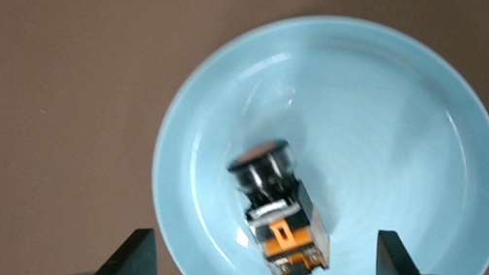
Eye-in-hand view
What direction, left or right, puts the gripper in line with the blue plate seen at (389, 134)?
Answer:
right
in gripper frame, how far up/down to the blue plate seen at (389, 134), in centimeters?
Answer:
up by 4.6 cm
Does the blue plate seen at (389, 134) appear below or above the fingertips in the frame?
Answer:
above
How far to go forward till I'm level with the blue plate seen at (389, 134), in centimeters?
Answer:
roughly 4.2 cm
